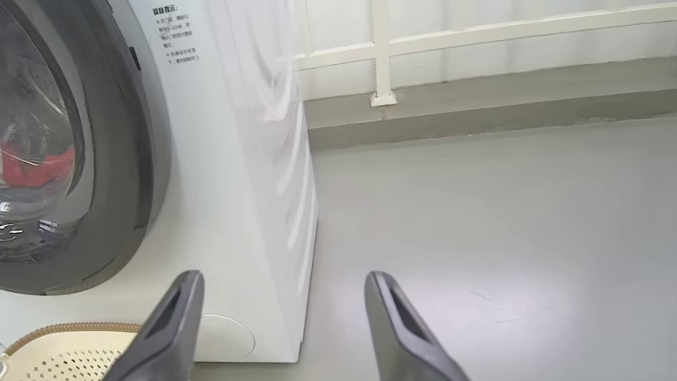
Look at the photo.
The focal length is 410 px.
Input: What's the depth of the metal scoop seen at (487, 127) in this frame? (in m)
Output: no metal scoop in view
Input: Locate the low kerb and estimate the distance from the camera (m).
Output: (528, 85), 1.34 m
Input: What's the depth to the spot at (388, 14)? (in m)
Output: approx. 1.32 m
